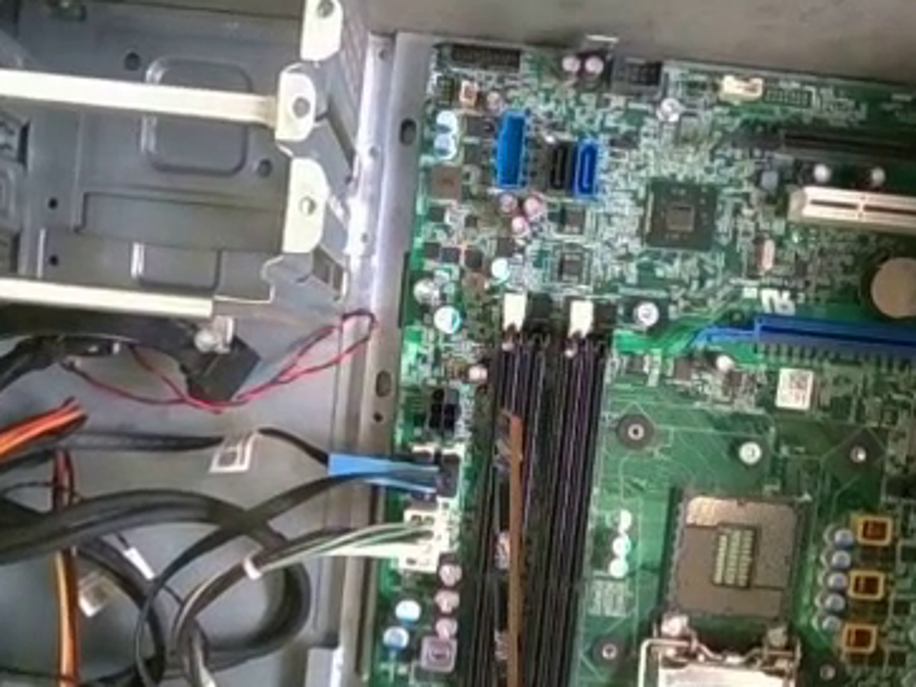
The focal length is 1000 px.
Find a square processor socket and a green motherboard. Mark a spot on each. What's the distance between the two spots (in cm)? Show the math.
Square processor socket: at (738, 541), depth: about 33.4 cm
Green motherboard: at (861, 289), depth: about 32.6 cm
Gap across the image: about 9.2 cm
Depth gap = 33.4 - 32.6 = 0.8 cm
Distance = sqrt(gap across the image^2 + depth gap^2) = sqrt(9.2^2 + 0.8^2) = 9.2 cm
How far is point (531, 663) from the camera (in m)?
0.33
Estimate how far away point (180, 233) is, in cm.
34.0
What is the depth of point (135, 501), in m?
0.29
